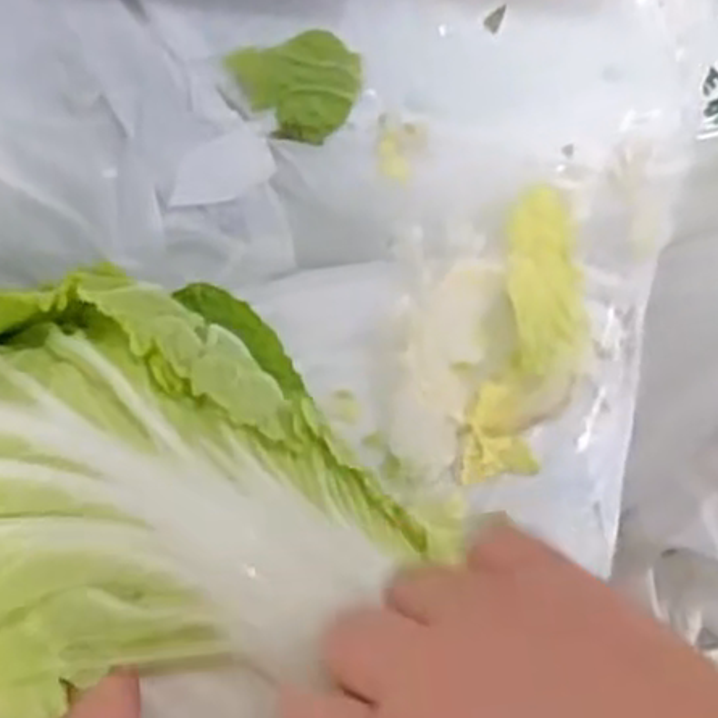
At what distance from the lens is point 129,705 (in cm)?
28.3

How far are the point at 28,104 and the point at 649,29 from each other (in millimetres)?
238

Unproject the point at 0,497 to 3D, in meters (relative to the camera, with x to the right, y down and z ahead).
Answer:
(-0.095, 0.037, 0.299)

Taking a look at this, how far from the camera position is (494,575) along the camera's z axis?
28.9 centimetres

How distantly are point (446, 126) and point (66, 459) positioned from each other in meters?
0.202

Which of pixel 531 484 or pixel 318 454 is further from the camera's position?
pixel 531 484

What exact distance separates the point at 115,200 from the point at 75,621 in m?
0.182

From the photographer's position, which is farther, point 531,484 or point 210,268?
point 531,484

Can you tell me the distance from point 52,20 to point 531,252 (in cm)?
19.9

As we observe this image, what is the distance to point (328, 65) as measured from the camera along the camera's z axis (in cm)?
41.6

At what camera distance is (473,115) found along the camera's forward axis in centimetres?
43.0

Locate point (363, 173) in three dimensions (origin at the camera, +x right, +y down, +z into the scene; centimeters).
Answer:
(0.2, -7.0, 43.0)

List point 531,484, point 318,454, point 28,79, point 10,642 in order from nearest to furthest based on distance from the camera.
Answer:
point 10,642 < point 318,454 < point 28,79 < point 531,484

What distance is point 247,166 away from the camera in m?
0.423

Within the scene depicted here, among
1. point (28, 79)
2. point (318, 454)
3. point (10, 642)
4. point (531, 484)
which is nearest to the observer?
point (10, 642)

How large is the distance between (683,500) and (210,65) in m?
0.337

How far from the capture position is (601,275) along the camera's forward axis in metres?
0.475

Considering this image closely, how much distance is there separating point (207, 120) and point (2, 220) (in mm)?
84

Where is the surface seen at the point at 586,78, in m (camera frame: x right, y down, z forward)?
(0.087, -0.108, 0.438)

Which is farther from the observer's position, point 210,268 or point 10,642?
point 210,268

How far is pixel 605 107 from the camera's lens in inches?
17.41

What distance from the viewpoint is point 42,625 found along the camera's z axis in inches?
11.21

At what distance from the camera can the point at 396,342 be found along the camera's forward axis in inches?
17.31
